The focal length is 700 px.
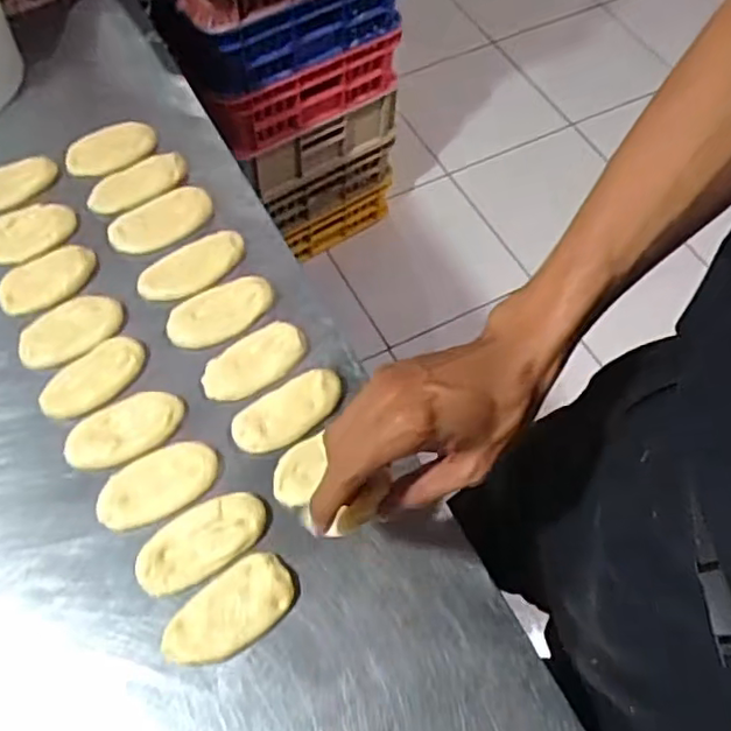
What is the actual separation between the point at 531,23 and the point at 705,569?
2191mm

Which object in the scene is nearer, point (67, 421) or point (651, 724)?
point (651, 724)

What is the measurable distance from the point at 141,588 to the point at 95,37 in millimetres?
693

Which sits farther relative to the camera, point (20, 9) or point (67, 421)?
point (20, 9)

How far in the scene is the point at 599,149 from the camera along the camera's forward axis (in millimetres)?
1954

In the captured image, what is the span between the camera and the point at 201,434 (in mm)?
621

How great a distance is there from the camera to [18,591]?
0.55 m

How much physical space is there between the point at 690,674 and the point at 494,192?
1620 millimetres

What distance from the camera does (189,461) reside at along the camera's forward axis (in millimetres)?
585

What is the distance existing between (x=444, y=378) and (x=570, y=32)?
2.21 meters

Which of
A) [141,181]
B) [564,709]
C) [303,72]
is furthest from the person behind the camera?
[303,72]

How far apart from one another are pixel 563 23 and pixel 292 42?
136.5 centimetres

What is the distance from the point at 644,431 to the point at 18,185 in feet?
2.10

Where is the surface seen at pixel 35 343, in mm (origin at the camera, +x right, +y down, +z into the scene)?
(-298, -20, 631)

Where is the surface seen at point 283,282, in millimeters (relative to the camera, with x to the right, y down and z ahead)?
(-82, -83, 704)

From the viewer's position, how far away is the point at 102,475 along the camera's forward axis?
591mm

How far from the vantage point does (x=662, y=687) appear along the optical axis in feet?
1.30

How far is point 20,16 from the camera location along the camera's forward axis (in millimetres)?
877

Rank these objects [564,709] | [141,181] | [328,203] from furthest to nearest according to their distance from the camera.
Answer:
[328,203] → [141,181] → [564,709]

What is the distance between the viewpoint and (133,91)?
83.0 centimetres

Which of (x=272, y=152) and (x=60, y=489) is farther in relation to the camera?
(x=272, y=152)

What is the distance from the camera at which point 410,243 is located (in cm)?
174.5

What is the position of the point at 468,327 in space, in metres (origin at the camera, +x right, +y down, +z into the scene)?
(0.238, -0.089, 1.638)
